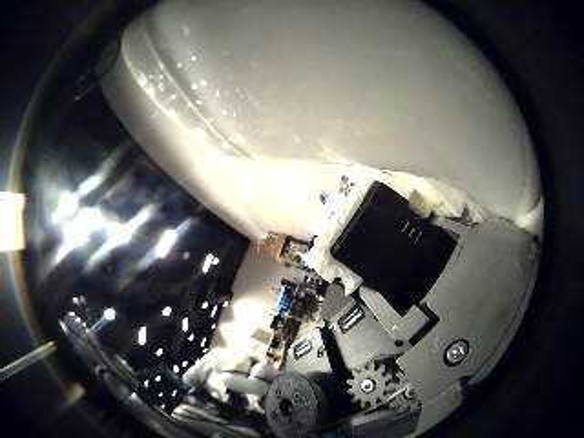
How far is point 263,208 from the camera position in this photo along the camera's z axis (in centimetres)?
191.6

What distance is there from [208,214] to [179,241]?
49.23 inches

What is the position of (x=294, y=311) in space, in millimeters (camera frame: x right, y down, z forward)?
(144, 3018, 3827)

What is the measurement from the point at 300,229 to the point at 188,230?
10.740ft

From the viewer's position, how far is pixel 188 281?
341.8 centimetres

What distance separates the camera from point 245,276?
19.154 ft

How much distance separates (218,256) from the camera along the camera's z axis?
4.642 meters

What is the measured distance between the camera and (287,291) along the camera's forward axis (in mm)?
4410

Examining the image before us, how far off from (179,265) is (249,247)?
3541 millimetres

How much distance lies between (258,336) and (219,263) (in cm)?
334.3

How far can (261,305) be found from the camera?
512.3 centimetres

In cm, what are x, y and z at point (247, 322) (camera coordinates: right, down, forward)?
(-181.2, 450.5, 477.9)

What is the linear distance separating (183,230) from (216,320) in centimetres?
457.6

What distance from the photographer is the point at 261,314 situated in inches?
193.35

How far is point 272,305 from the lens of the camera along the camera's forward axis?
5.079 m

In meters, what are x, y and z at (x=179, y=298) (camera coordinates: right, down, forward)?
(-3.365, 2.525, 3.055)

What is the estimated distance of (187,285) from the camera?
3.344 meters

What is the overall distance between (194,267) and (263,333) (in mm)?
3698
